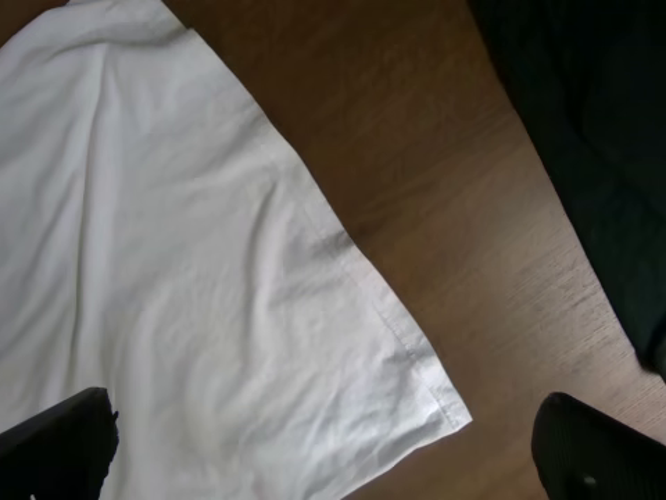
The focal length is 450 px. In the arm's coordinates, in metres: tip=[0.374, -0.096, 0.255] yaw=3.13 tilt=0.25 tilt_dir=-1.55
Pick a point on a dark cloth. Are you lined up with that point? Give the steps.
Dark cloth: at (637, 75)
Where the gripper would land: (328, 233)
Offset right in the image ~ 0.223 m
Offset up in the image ~ 0.118 m
Image right, in the arm's axes = (cos(yaw), sin(yaw)) = (cos(3.13), sin(3.13)) = (-1.000, 0.012)
Image up, in the arm's axes = (-sin(yaw), cos(yaw)) = (-0.012, -1.000)
Move = offset right * image right + offset up * image up = 0.223 * (-1.000, 0.012) + 0.118 * (-0.012, -1.000) = (-0.224, -0.115) m
Goal = tip + move = (0.374, -0.096) + (-0.224, -0.115) = (0.150, -0.211) m
Distance to move = sqrt((-0.224)**2 + (-0.115)**2) = 0.252 m
Lined up (within 0.02 m)? 0.252 >= 0.02, so no
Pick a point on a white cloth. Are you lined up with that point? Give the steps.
White cloth: at (122, 256)
Where the gripper would land: (328, 233)
Offset right in the image ~ -0.164 m
Offset up in the image ~ -0.020 m
Image right, in the arm's axes = (cos(yaw), sin(yaw)) = (cos(3.13), sin(3.13)) = (-1.000, 0.012)
Image up, in the arm's axes = (-sin(yaw), cos(yaw)) = (-0.012, -1.000)
Move = offset right * image right + offset up * image up = -0.164 * (-1.000, 0.012) + (-0.020) * (-0.012, -1.000) = (0.164, 0.018) m
Goal = tip + move = (0.374, -0.096) + (0.164, 0.018) = (0.538, -0.078) m
Distance to move = sqrt(0.164**2 + 0.018**2) = 0.165 m
Lined up (within 0.02 m)? 0.165 >= 0.02, so no
